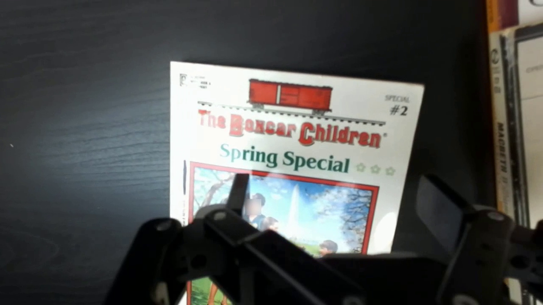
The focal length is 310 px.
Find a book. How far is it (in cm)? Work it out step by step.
Position in the image: (312, 131)
Opposite edges: (170, 152), (405, 173)
Apparent span = sqrt((405 - 170)^2 + (173 - 152)^2) = 236 px
Real span: about 14.1 cm
Distance = focal length * real span / apparent span = 310 * 14.1 / 236 = 18.5 cm
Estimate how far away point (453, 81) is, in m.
0.163
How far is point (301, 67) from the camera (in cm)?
17.2
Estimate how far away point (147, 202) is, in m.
0.207
